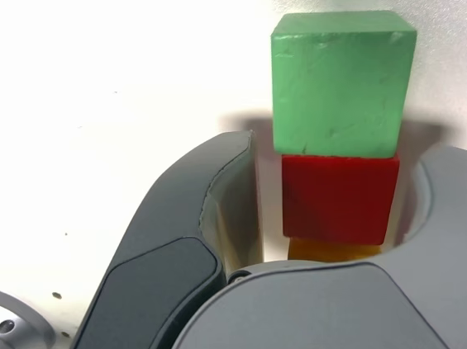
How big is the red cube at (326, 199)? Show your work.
Physical span ~ 3.8 cm
Edge pixels: (283, 199), (392, 201)
Span in the image = sqrt((392 - 283)**2 + (201 - 199)**2) = 109 px
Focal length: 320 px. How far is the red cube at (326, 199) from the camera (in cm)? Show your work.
Depth = focal length * physical span / span in the image = 320 * 3.8 / 109 = 11.2 cm
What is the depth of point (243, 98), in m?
0.145
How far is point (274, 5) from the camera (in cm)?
12.2
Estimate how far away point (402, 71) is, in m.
0.092
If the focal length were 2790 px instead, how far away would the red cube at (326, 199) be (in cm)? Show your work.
Depth = focal length * physical span / span in the image = 2790 * 3.8 / 109 = 97.3 cm
